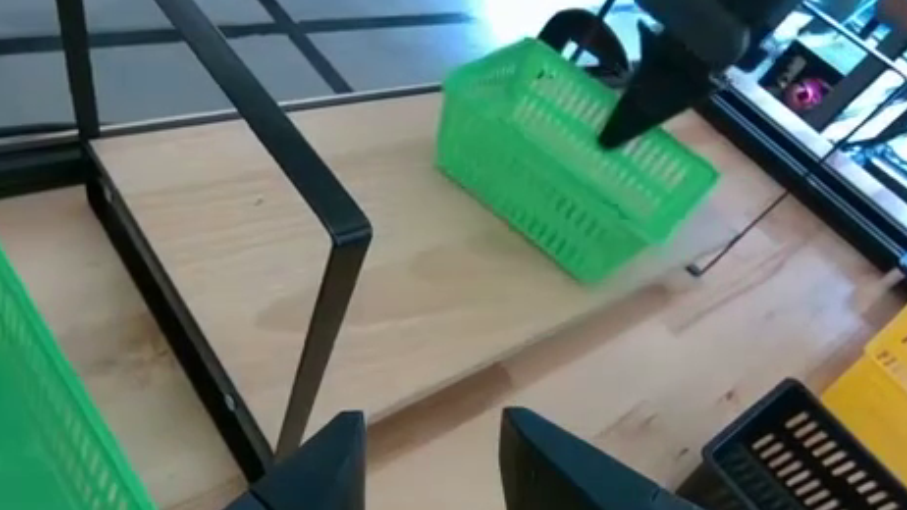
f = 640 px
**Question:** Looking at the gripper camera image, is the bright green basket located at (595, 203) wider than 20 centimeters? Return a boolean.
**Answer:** False

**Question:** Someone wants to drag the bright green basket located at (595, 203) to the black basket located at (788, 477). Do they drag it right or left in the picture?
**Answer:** right

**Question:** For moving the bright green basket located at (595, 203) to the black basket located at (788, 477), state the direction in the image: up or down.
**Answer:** down

